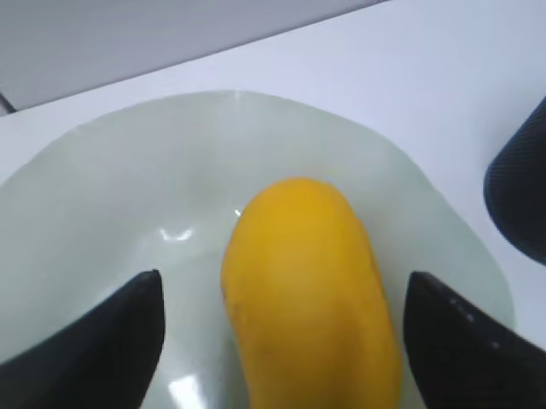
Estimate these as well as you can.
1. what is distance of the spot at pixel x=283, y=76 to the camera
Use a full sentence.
The distance from the camera to the spot at pixel x=283, y=76 is 266 millimeters.
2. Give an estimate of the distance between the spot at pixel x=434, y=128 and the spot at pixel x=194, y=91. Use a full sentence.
Measured point to point, the spot at pixel x=434, y=128 and the spot at pixel x=194, y=91 are 146 millimeters apart.
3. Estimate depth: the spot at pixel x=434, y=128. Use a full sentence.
The picture puts the spot at pixel x=434, y=128 at a depth of 244 millimeters.
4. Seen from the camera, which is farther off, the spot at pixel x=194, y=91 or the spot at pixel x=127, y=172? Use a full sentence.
As for the spot at pixel x=194, y=91 and the spot at pixel x=127, y=172, the farther away is the spot at pixel x=194, y=91.
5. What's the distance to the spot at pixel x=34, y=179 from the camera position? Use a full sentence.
The distance between the lens and the spot at pixel x=34, y=179 is 178 millimeters.
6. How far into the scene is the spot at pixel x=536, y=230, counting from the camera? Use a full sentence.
The spot at pixel x=536, y=230 is at a depth of 195 millimeters.
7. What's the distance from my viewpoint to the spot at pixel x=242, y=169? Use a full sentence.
Seen from the camera, the spot at pixel x=242, y=169 lies at a depth of 210 millimeters.
